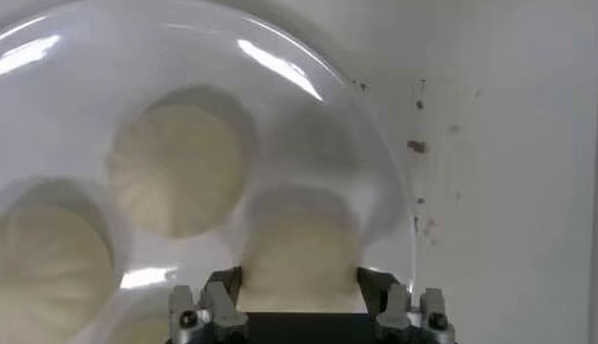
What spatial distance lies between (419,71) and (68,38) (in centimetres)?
23.0

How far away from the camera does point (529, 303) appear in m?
0.294

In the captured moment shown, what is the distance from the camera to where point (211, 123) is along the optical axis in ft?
0.755

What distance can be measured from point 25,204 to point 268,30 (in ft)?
0.601

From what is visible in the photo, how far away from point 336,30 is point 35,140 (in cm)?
20.7

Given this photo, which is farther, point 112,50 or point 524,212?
point 524,212

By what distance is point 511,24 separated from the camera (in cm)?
29.0

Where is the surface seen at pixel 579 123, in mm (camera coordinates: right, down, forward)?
(217, -37, 301)

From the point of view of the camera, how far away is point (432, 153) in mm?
279

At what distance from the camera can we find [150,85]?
0.235 m

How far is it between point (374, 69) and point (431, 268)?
0.493 ft

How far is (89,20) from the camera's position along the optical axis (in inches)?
8.70

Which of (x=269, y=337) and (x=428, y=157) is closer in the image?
(x=269, y=337)

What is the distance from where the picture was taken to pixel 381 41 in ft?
0.891

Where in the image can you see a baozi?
(299,257)

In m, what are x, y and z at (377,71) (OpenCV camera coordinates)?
(0.055, -0.070, 0.271)

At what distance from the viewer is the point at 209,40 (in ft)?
0.770

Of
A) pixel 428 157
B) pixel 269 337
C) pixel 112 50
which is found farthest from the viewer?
pixel 428 157
